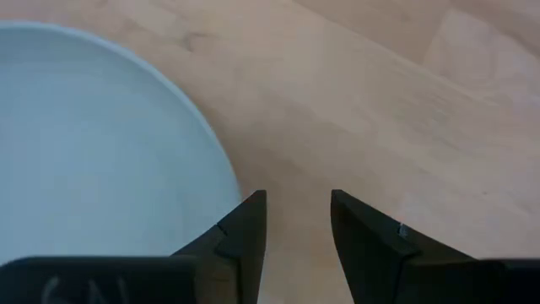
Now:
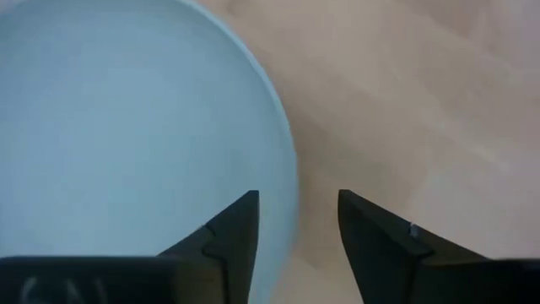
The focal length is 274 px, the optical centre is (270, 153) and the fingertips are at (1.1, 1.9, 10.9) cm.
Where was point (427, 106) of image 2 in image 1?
[387, 131]
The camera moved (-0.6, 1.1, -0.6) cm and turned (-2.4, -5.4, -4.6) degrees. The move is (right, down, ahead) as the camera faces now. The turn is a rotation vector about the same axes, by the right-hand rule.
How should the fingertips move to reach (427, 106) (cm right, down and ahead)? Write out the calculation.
Same point in image 1: (387, 131)
Lens distortion: small
Without the rotation = (387, 131) rotated by (2.4, 5.4, 4.6) degrees = (421, 129)
Shift in y = 129 - 106 = 23 px
Pixels from centre = 129 - 153 = -24 px
Depth = (focal length × move down - pixels from centre × move ahead) / shift = (274 × 1.1 - (-24) × (-0.6)) / 23 = (301.4 - 14.4) / 23 = 287 / 23 = 12.5 cm
Right of the camera = (x - centre x) × depth / focal length = (427 - 270) × 12.5 / 274 = 7.2 cm
Down from the camera = (y - centre y) × depth / focal length = (106 - 153) × 12.5 / 274 = -2.1 cm
From the fingertips = (right, down, depth) - fingertips = (7.2, -2.1, 12.5) - (1.1, 1.9, 10.9) = (6.1, -4.0, 1.6) cm
Would the fingertips close on that exact spot? no
